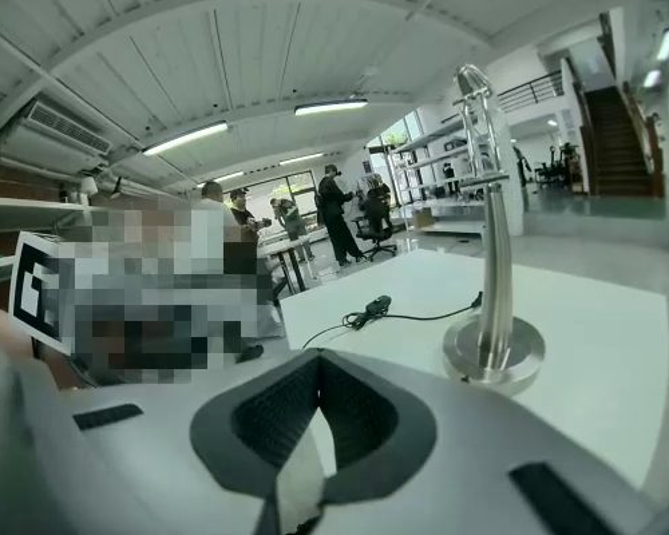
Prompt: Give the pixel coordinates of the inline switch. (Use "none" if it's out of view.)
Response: 371,308

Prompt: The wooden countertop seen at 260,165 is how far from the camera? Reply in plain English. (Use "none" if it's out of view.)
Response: none

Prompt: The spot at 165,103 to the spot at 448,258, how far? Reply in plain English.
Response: Around 10.4 ft, point to point.

